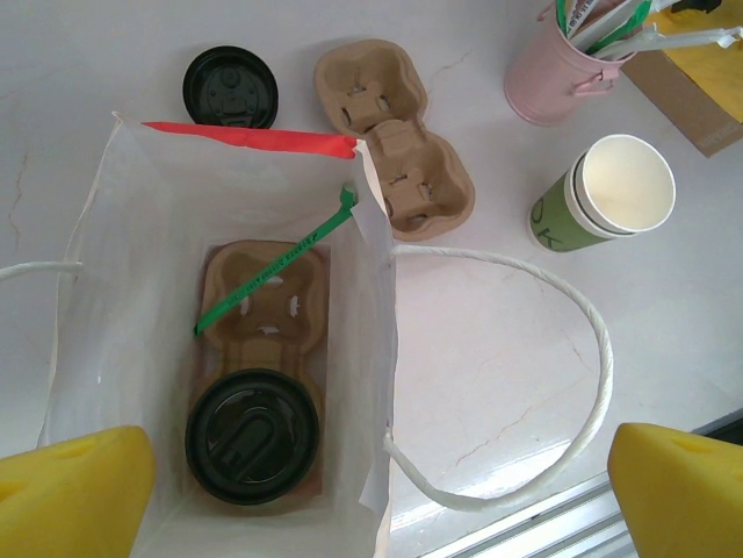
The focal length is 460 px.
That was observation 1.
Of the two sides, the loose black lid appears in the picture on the left.
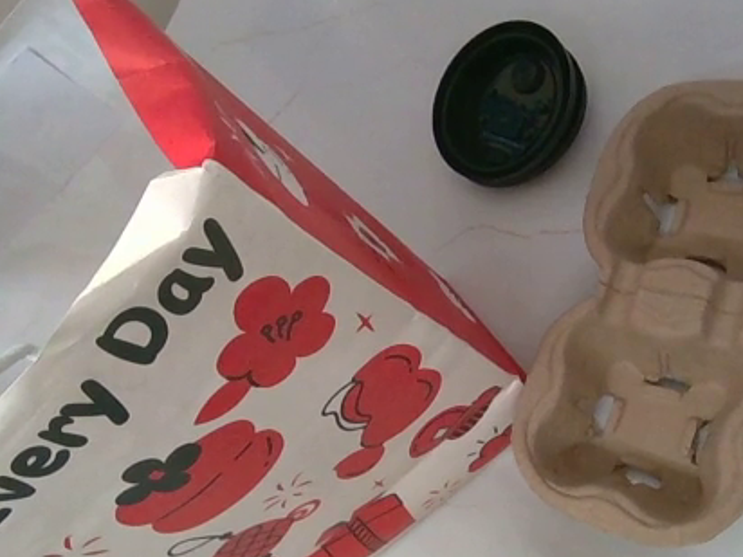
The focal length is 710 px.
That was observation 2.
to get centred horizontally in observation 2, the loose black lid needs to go left.
